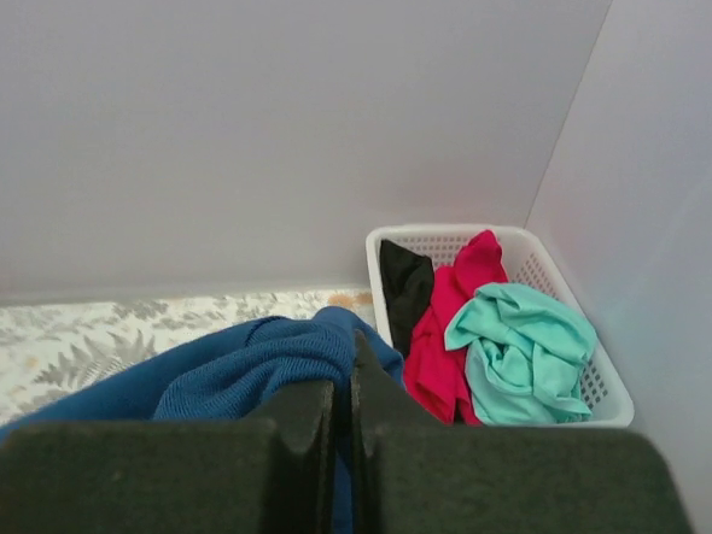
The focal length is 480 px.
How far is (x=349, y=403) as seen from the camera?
93 millimetres

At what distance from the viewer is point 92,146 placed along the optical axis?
59.5cm

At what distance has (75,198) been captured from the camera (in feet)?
2.085

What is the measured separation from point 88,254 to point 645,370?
29.45 inches

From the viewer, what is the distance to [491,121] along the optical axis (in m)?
0.643

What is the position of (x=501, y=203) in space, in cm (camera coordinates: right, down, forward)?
(22.3, -9.8, 73.5)

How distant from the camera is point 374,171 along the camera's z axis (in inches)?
26.43

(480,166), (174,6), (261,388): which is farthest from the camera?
(480,166)

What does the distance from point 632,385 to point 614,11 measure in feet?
1.408

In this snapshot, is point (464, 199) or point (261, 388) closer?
point (261, 388)

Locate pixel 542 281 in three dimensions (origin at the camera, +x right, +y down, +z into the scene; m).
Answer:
(0.268, 0.021, 0.684)

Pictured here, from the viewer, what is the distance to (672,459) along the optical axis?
1.568ft

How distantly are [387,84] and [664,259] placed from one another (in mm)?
369

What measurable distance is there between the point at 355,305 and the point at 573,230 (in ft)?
1.083

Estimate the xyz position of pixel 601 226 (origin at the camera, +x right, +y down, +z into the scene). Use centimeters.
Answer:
(30.1, -5.0, 58.4)

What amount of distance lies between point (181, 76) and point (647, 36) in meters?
0.515

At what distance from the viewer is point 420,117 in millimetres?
627

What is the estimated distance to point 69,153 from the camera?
1.956 ft

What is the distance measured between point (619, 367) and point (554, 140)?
1.052ft

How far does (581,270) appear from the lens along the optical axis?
0.630 m

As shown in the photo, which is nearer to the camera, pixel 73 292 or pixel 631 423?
pixel 631 423

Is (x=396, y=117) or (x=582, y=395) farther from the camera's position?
(x=396, y=117)

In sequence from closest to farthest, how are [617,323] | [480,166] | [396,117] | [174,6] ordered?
[174,6]
[617,323]
[396,117]
[480,166]
